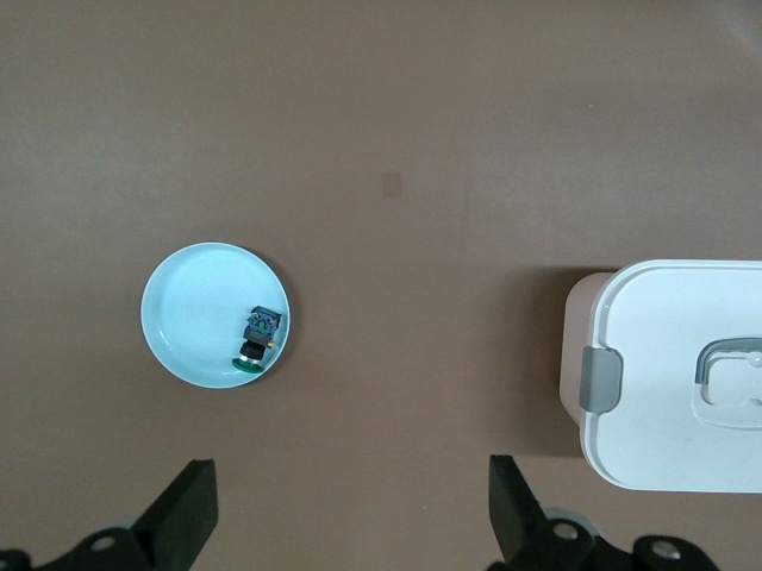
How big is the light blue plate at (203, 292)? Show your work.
Real size ≈ 17.9 cm
Edge pixels: (142, 308), (288, 322)
Size in the image = √((288 - 142)² + (322 - 308)²) = 147 px
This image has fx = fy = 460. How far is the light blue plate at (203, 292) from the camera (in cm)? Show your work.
Depth = focal length × real size / size in the image = 460 × 17.9 / 147 = 56.0 cm
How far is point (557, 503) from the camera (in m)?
0.62
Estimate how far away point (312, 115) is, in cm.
56.4
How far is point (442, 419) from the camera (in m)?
0.61
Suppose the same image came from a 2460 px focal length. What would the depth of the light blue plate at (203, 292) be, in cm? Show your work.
Depth = focal length × real size / size in the image = 2460 × 17.9 / 147 = 299.6 cm
